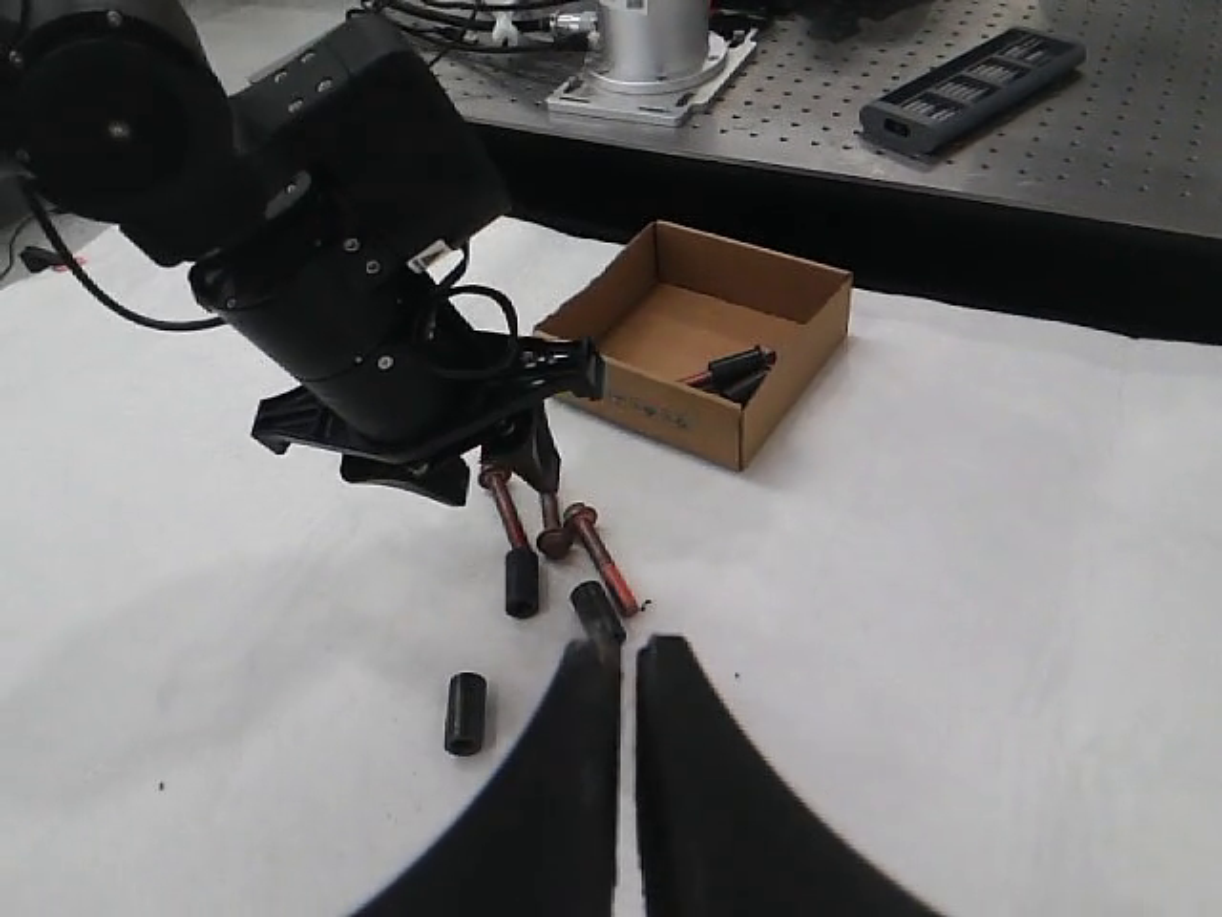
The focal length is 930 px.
The estimated width of the open cardboard box is 161 mm.
When the sleeved bolt and the white-covered table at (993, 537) are compared by distance to the camera, the closer is the white-covered table.
The distance from the camera to the open cardboard box is 541 mm.
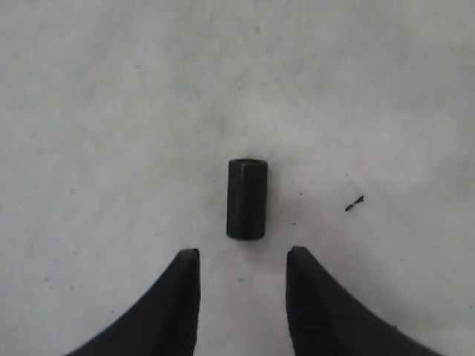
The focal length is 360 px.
The estimated width of the black sleeve is 18 mm.
The distance from the camera to the black sleeve is 163 mm.
